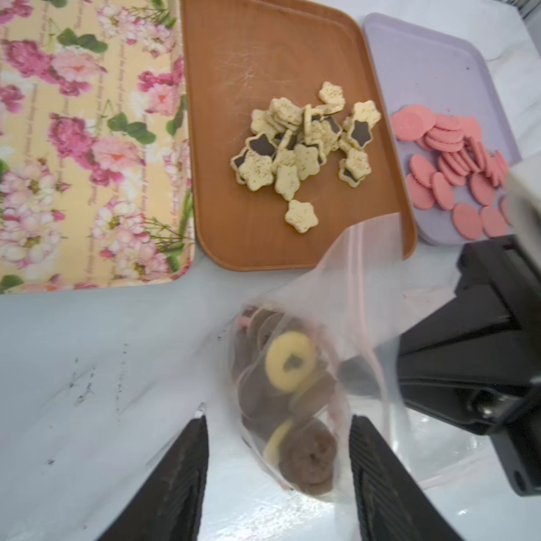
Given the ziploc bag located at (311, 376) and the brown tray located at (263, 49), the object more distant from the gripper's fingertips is the brown tray.
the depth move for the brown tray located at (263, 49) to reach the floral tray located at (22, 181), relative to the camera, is closer
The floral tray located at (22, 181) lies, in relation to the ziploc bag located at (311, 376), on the left side of it in the image.
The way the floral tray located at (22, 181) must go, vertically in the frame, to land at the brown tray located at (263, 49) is up.
